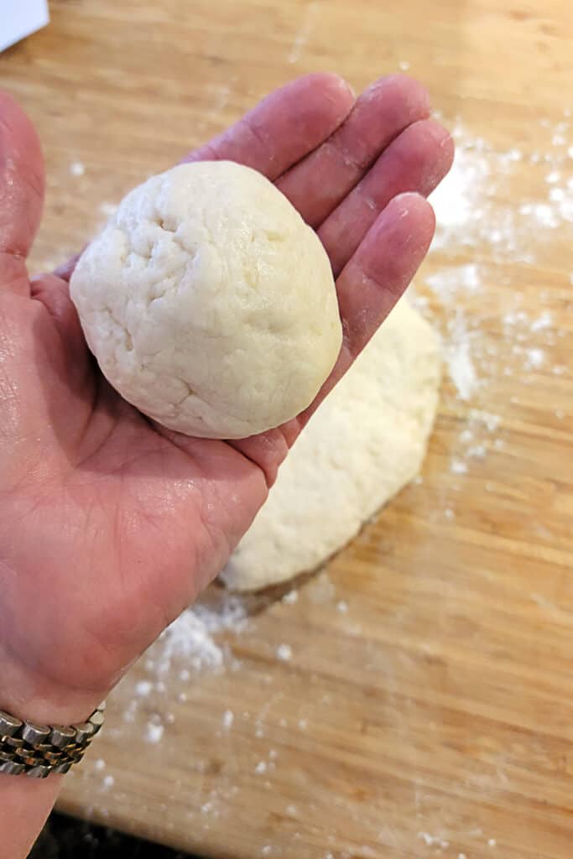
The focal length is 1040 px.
- Give me the depth of the white dough at x=347, y=457. Answer in millimeters.
- Its depth is about 432 mm.
- Judging from the image, how far is the surface at x=117, y=363 from the white dough at x=347, y=457? Answer in millimeters.
- 120 mm
- what is distance of the surface at x=117, y=440 to the camera
Answer in millimeters.
- Depth: 367 mm.
